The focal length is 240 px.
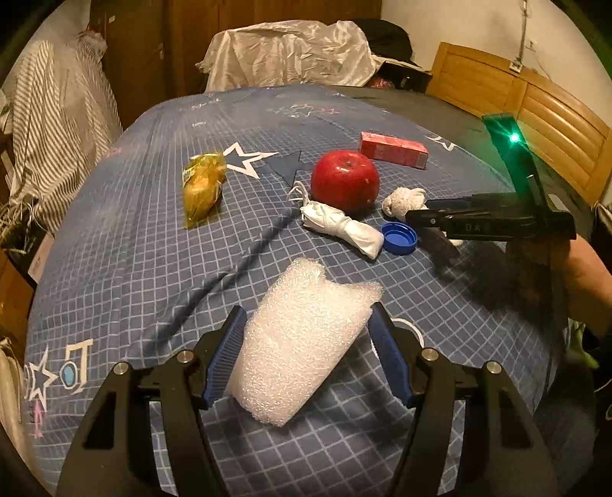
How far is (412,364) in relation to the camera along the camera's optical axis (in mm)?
70

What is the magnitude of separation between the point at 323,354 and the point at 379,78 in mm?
1654

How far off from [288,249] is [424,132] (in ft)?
1.990

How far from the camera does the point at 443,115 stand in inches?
32.31

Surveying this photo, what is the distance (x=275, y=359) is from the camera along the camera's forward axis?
0.345 ft

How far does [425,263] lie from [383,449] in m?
0.159

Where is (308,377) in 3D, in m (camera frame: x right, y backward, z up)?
(0.000, -0.100, -0.058)

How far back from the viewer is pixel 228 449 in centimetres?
9.4

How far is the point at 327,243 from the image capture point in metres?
0.207

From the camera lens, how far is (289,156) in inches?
13.57

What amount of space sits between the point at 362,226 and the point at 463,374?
152 mm

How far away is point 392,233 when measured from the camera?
0.217 m

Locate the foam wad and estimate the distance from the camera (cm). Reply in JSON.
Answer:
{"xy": [302, 344], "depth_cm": 10.7}

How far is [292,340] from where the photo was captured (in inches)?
4.29

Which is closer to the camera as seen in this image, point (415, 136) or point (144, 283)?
point (144, 283)

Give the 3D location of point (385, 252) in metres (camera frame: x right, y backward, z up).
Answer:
(0.069, -0.205, 0.002)

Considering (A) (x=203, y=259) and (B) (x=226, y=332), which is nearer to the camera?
(B) (x=226, y=332)

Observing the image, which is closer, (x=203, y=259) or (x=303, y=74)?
(x=203, y=259)
